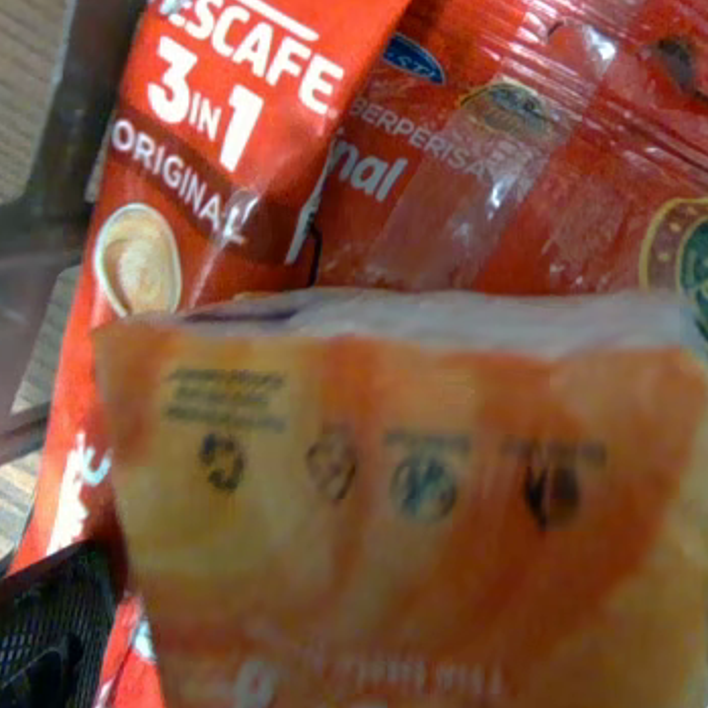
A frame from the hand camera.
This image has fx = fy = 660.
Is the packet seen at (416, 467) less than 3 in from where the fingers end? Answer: yes
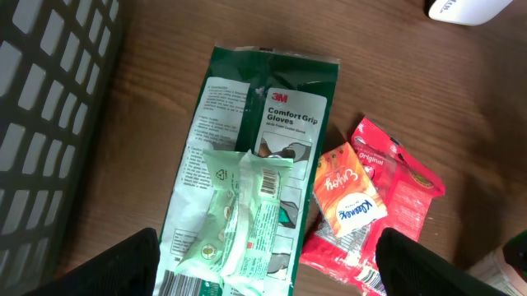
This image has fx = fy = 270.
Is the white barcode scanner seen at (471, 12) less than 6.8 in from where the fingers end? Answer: no
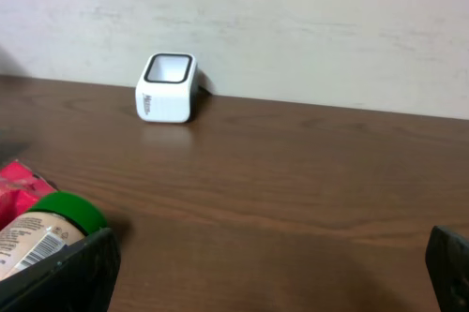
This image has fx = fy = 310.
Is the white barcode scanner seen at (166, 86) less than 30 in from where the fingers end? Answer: yes
